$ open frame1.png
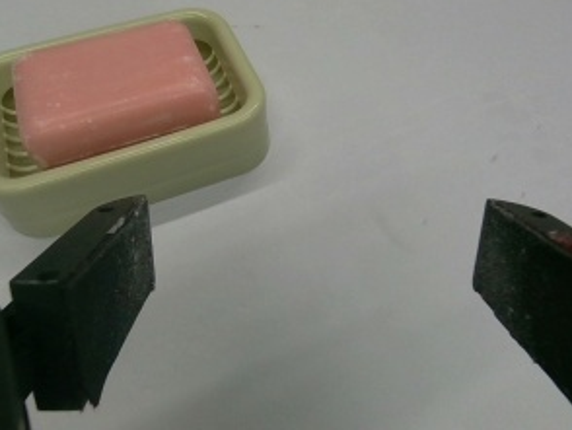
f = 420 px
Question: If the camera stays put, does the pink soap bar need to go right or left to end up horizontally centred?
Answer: right

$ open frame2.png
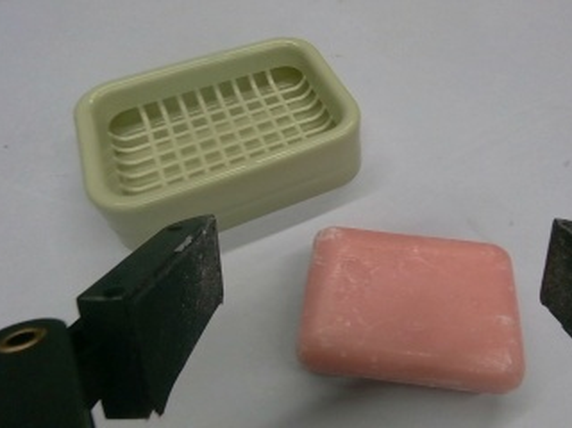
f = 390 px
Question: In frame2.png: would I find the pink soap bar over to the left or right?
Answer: right

